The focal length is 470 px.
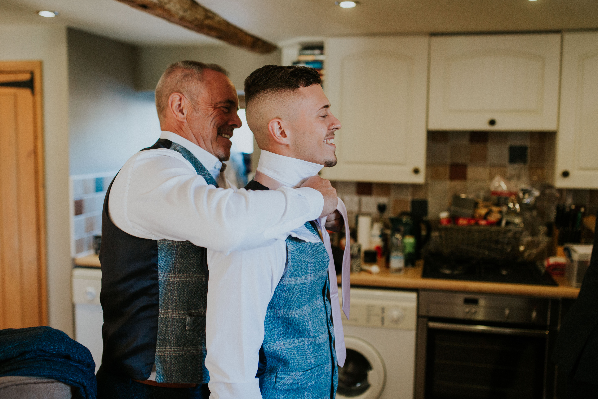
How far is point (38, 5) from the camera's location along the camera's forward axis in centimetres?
219

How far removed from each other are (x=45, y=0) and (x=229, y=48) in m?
1.16

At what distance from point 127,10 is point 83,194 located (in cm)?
111

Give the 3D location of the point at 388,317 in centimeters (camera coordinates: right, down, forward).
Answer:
(45, 60, 237)

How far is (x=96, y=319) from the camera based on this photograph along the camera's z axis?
2744mm

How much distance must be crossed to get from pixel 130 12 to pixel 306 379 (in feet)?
6.56

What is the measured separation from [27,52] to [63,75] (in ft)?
0.90

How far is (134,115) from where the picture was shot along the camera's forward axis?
317 cm

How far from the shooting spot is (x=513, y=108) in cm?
250

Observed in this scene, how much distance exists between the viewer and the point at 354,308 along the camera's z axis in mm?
2400

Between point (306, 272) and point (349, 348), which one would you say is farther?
point (349, 348)

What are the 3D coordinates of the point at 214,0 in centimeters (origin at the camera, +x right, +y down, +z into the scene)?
(-36, -84, 198)

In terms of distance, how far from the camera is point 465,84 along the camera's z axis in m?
2.53

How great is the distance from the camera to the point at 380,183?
3.03 meters

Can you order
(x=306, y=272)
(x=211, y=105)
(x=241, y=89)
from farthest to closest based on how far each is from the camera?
1. (x=241, y=89)
2. (x=211, y=105)
3. (x=306, y=272)

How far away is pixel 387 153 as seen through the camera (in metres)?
2.65

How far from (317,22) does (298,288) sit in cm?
171

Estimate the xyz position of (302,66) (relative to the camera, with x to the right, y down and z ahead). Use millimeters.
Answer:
(7, -324, 1142)

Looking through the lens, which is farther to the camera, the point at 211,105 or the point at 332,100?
the point at 332,100

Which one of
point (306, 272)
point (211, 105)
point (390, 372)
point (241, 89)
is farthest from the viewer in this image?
point (241, 89)

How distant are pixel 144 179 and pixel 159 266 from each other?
0.24 meters

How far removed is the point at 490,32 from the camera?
2.48 metres
